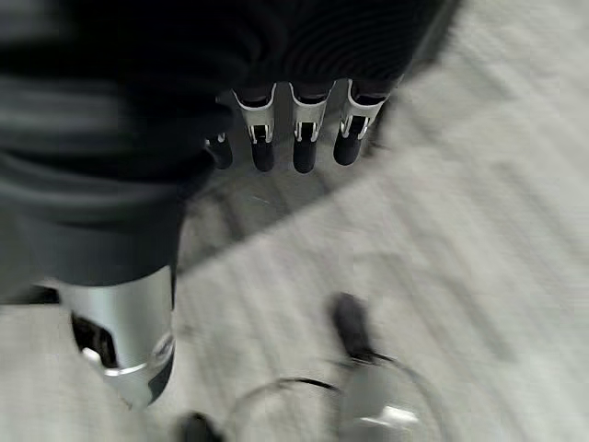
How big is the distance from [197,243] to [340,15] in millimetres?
629

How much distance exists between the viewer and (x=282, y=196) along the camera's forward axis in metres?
0.649

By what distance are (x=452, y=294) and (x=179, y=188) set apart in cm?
59.0

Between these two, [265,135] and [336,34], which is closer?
[336,34]

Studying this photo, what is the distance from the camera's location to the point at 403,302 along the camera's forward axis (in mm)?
541

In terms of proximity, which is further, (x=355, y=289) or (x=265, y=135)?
(x=355, y=289)

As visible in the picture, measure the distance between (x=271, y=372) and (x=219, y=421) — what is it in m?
0.129

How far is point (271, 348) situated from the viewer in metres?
0.558

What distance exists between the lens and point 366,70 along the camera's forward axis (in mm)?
79

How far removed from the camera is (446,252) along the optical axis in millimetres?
554

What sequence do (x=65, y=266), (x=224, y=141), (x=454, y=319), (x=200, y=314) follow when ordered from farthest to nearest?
(x=200, y=314), (x=454, y=319), (x=224, y=141), (x=65, y=266)

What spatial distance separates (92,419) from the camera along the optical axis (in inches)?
22.72

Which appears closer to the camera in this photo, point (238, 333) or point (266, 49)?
point (266, 49)

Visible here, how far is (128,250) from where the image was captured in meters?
0.062

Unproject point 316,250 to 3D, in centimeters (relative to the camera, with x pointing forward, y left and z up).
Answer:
(59.9, -7.5, -3.3)

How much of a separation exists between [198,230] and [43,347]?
426mm

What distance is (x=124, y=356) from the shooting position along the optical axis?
3.17 inches

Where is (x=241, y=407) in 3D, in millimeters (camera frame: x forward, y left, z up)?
(538, 71, -319)

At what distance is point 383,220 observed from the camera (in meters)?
0.593

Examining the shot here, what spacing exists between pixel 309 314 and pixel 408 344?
0.181 meters

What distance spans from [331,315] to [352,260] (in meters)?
0.116

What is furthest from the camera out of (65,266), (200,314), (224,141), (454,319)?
(200,314)

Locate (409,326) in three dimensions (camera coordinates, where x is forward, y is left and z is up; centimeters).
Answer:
(52.6, -23.5, -16.6)
